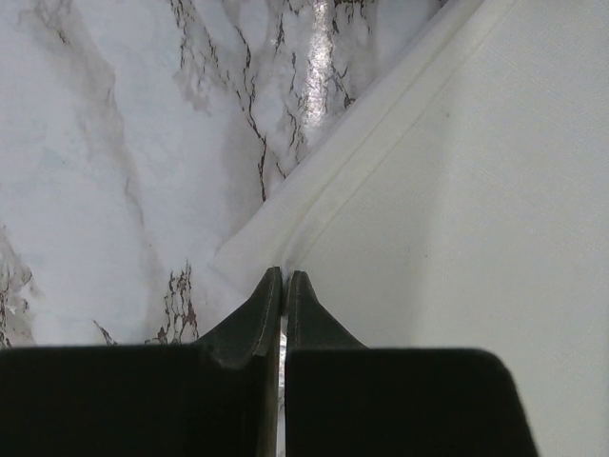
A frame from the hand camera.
Depth to the napkin near 457,191, please.
Answer:
163 millimeters
What's the camera's distance to the spot at pixel 242,228?
Answer:
174 millimeters
What distance separates the spot at pixel 556,337 from the camera?
Answer:
171 millimeters
i need the depth for the spot at pixel 592,428
Answer:
178 millimeters
How much distance separates the camera from the spot at pixel 113,57?
Answer:
166 millimeters
I'd like the distance from the camera to the spot at pixel 298,114.
Answer:
165 millimeters
How far into the scene is the spot at pixel 17,144, counting from the camera?
Answer:
174 millimeters
How long would a straight line from the spot at pixel 592,428 to the napkin near 457,191 be?
Answer:
134 millimeters
